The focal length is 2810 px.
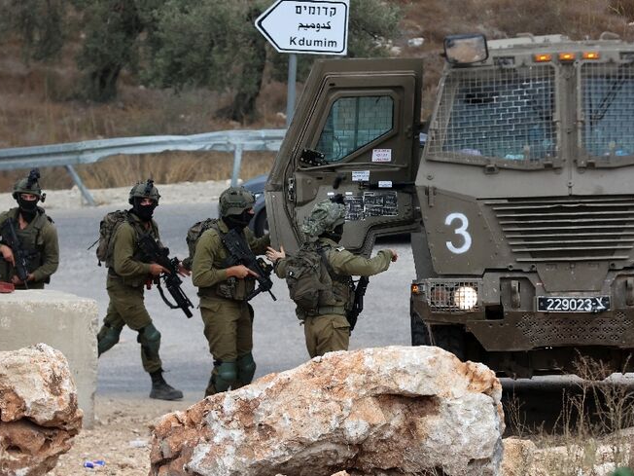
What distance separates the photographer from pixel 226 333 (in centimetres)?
1807

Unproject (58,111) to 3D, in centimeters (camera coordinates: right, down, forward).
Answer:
(-560, -274, 6081)

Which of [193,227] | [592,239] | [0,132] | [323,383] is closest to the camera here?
[323,383]

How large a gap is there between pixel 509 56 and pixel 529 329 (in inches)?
70.7

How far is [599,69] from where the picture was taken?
1656 cm

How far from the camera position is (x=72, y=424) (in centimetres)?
1298

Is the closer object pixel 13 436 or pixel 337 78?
pixel 13 436

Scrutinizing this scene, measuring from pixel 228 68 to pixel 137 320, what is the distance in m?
31.2

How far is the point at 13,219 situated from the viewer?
20345 millimetres

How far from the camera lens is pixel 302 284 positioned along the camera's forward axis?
644 inches

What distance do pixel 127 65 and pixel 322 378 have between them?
165 feet

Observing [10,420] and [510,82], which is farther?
[510,82]

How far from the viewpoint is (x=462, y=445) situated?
36.4 feet

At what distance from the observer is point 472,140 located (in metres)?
16.7

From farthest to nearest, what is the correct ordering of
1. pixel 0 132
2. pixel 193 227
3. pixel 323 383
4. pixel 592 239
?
pixel 0 132 → pixel 193 227 → pixel 592 239 → pixel 323 383

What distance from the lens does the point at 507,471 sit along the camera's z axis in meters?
12.5

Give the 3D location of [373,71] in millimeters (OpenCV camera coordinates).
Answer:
(388, -1134, 19144)

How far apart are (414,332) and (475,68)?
6.33 feet

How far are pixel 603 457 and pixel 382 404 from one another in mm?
1685

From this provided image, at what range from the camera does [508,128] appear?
16.6 meters

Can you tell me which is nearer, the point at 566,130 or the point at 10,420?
the point at 10,420

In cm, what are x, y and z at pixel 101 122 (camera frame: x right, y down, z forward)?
(-445, -239, 5800)

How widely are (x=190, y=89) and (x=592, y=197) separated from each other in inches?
1619
